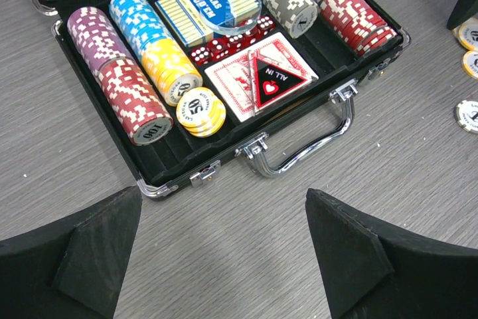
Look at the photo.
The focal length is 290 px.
For the case handle seen at (253, 149), what's the left/right correction for the gripper?
Options: right: 25 millimetres | left: 25 millimetres
right: 25 millimetres
Determine the axial distance between the fingertips and the white chip seen at (473, 113).
Options: 143 millimetres | 314 millimetres
143 millimetres
how much to nudge the hand left or right for the white chip seen at (473, 113)
Options: right: 257 millimetres | left: 257 millimetres
right: 257 millimetres
How far past the fingertips, in the pointing direction, is the case handle seen at (253, 149)?
Options: 48 millimetres | 81 millimetres | 136 millimetres | 28 millimetres
81 millimetres
